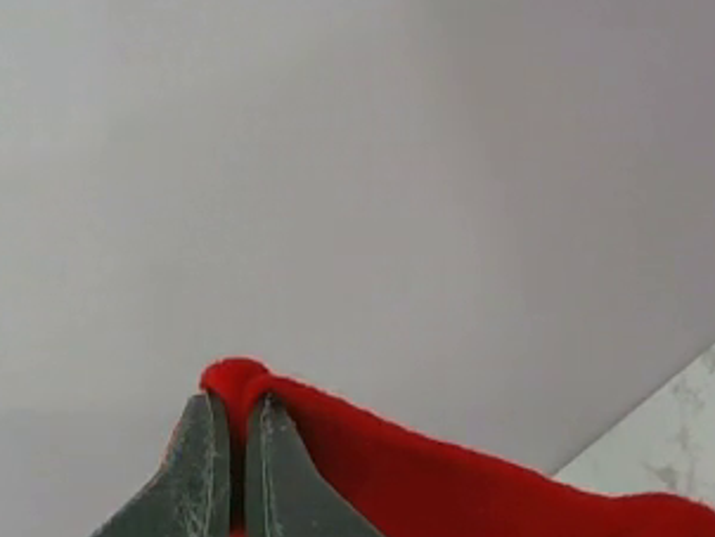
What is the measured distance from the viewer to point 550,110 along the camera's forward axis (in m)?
0.673

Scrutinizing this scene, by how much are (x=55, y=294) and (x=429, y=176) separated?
30.7 centimetres

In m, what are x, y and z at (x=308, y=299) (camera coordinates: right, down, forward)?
(-0.040, 0.025, 0.745)

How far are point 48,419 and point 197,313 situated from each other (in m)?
0.179

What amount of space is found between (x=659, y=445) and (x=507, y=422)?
125 millimetres

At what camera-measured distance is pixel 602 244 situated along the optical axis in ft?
2.424

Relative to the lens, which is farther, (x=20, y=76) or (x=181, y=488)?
(x=20, y=76)

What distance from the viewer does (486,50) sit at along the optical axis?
25.38 inches

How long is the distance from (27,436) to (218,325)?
0.704 ft

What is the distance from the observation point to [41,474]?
2.705ft

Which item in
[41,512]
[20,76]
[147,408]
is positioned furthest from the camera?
[41,512]

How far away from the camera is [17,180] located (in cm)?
66.4

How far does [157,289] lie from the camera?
726mm

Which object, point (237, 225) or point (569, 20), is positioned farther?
point (237, 225)

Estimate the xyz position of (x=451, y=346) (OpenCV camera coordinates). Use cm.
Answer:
(7.6, 6.5, 78.1)

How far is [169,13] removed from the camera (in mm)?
609

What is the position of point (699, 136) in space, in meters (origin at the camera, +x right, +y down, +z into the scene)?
(0.243, -0.094, 0.695)

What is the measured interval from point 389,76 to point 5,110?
0.887 ft

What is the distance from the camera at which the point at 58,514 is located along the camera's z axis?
33.58 inches

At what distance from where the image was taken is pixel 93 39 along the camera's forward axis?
61.4 centimetres

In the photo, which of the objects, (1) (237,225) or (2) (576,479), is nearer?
(1) (237,225)

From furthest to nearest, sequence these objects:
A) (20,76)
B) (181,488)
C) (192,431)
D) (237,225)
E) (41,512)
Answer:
(41,512) > (237,225) > (20,76) > (192,431) > (181,488)

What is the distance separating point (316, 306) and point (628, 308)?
9.95 inches
